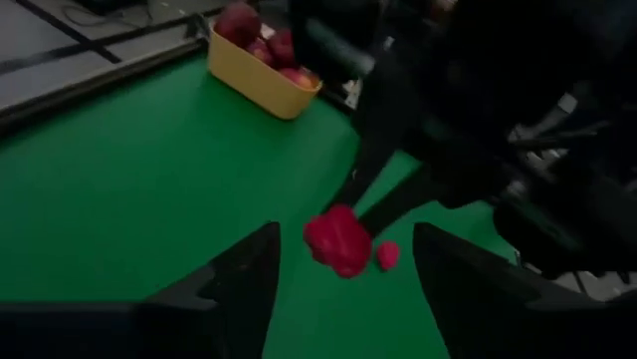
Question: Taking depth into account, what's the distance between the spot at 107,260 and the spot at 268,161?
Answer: 24.9 cm.

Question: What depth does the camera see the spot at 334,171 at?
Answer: 55.2 cm.

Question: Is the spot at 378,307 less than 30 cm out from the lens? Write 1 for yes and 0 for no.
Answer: 0

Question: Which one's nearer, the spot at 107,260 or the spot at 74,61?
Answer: The spot at 107,260.

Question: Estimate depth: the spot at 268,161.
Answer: 48.9 cm.

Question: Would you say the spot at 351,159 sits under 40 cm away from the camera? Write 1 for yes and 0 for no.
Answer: 0

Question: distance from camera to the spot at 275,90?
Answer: 53.0 cm.

